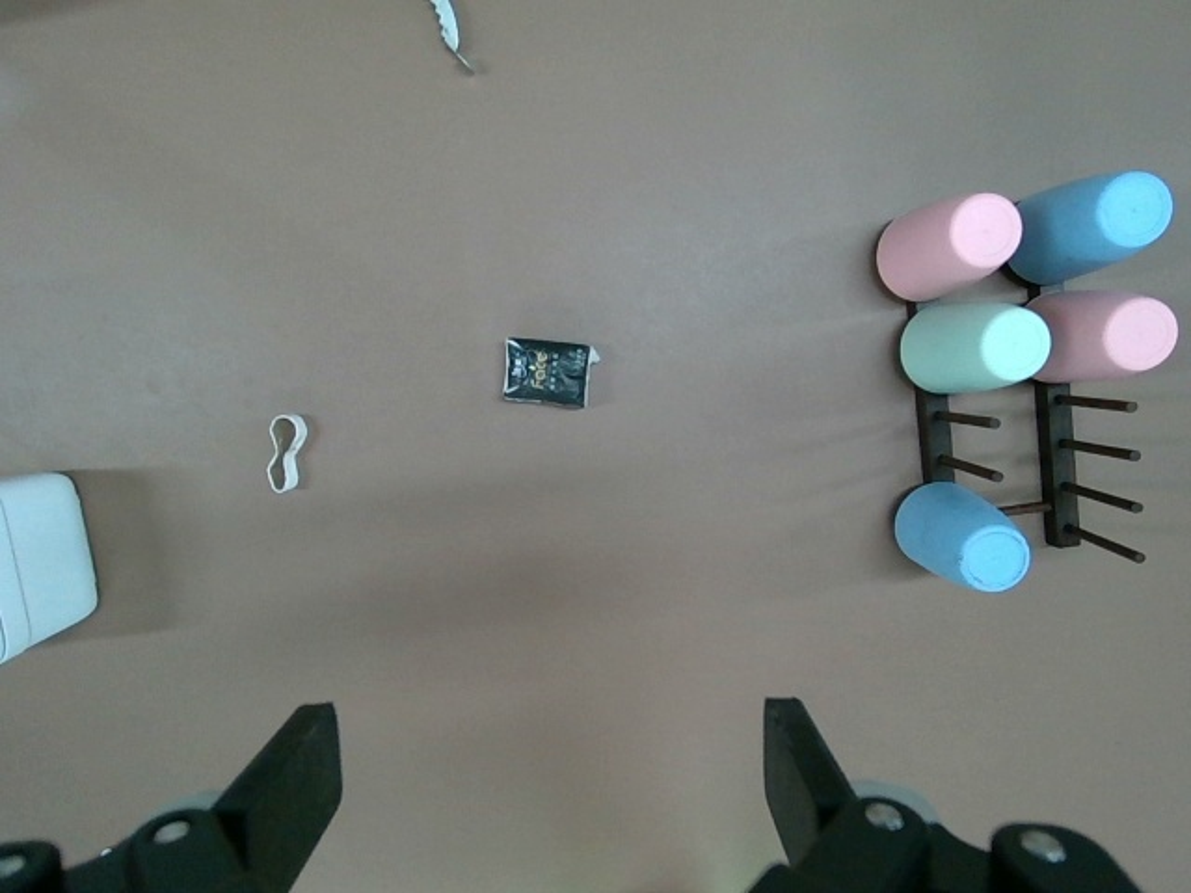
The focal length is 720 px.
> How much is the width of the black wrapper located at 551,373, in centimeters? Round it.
I'd say 8cm.
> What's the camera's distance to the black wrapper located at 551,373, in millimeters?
Around 644mm.
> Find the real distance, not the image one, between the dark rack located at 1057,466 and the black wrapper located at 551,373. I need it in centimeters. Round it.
Looks like 47cm.
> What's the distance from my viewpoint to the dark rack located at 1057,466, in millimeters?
About 651mm from the camera.
